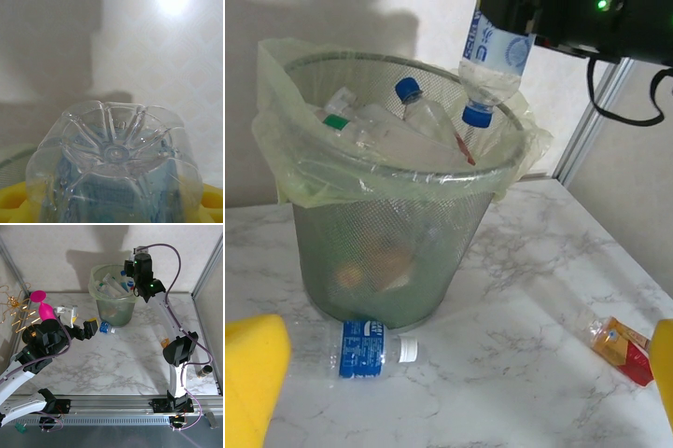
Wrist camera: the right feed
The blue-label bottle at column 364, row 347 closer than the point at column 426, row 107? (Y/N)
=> Y.
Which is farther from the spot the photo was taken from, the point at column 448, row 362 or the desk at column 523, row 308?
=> The desk at column 523, row 308, I'd say.
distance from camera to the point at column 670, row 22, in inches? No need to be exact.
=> Roughly 8 inches from the viewpoint.
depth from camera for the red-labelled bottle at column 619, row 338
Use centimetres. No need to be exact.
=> It's 52 centimetres away.
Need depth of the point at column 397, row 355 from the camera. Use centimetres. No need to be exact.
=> It's 45 centimetres away.
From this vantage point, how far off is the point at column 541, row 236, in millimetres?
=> I'd estimate 739 millimetres.
